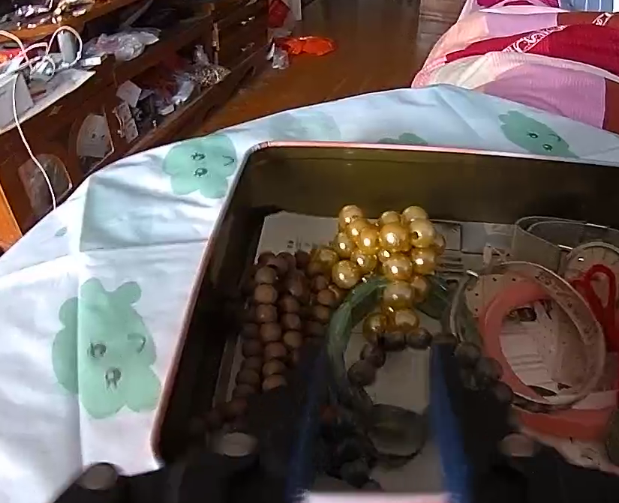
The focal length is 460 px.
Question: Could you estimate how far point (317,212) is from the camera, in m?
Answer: Maybe 0.227 m.

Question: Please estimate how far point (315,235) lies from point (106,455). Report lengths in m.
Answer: Best guess: 0.135 m.

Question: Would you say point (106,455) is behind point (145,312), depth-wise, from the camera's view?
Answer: no

